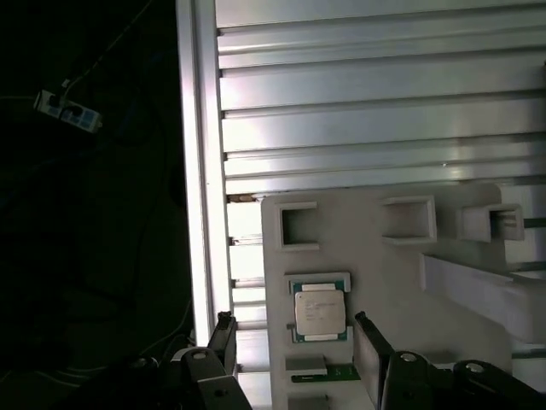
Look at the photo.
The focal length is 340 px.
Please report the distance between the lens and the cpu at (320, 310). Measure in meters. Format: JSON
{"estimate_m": 0.294}
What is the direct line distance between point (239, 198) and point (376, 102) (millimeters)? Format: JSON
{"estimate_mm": 157}
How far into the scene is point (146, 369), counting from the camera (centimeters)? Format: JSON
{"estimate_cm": 9.7}
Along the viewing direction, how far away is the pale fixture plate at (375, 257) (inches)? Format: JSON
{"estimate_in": 12.0}
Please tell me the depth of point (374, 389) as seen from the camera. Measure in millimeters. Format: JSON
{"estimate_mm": 112}
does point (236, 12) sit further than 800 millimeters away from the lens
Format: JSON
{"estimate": false}
